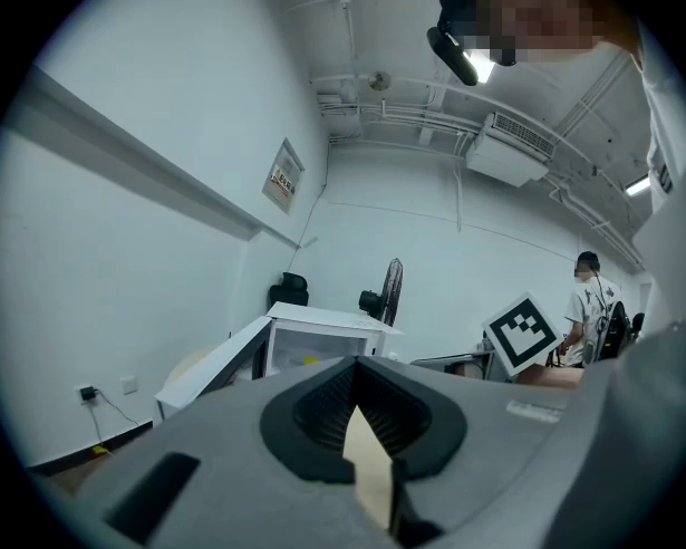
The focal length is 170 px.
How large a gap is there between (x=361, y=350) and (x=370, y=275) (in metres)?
1.340

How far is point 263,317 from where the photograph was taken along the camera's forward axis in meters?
0.405

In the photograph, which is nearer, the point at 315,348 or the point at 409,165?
the point at 315,348

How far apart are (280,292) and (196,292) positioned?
0.731 metres

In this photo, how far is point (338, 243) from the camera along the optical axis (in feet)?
6.292

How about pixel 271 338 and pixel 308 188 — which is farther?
pixel 308 188

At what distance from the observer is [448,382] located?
0.218ft

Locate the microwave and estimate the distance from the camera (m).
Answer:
[325, 327], 0.469 m

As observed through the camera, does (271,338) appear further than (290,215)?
No

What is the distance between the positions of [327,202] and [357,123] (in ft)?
3.466

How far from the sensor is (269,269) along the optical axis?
148.1cm

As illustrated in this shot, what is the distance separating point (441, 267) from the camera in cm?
169.9

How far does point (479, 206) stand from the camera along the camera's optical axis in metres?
1.672

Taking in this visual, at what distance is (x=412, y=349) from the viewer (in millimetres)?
1661

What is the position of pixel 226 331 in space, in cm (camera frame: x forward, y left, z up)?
(118.0, 94.0, -46.1)

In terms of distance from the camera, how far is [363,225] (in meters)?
1.895

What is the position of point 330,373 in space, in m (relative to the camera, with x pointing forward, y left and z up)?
(0.084, 0.007, -0.054)

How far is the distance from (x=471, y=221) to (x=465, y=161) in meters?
0.863
